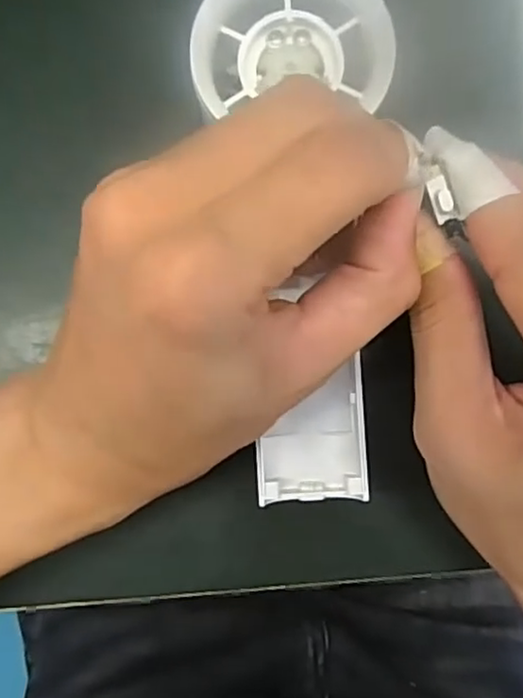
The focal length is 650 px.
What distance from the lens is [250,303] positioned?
5.15 inches

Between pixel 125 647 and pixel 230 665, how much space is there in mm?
69

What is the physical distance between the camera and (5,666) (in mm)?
455

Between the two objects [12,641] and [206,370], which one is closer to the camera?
[206,370]

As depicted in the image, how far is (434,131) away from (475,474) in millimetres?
91

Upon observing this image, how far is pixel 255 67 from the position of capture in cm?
19.4

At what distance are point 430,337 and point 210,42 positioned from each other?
0.343 ft

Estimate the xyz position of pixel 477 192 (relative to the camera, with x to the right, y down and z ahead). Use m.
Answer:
(0.053, -0.039, 0.163)

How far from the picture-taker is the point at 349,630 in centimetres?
40.1

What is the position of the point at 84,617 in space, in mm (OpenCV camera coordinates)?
(-112, 170, 406)

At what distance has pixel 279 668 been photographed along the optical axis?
381 mm

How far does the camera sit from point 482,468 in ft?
0.55

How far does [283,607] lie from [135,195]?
32.5 centimetres

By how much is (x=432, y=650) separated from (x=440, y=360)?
31.0 centimetres

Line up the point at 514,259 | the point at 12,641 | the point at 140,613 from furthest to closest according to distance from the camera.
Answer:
the point at 12,641 → the point at 140,613 → the point at 514,259

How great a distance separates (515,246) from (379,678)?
32.8cm

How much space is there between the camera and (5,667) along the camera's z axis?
0.46 meters

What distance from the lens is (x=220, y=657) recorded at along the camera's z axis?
0.39 m

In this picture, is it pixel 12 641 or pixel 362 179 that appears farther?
pixel 12 641

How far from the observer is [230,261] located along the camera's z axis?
0.12 metres

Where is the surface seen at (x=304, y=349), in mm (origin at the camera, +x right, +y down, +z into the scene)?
(10, 0, 158)

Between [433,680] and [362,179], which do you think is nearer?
[362,179]

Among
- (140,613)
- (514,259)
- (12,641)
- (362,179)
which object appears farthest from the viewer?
(12,641)
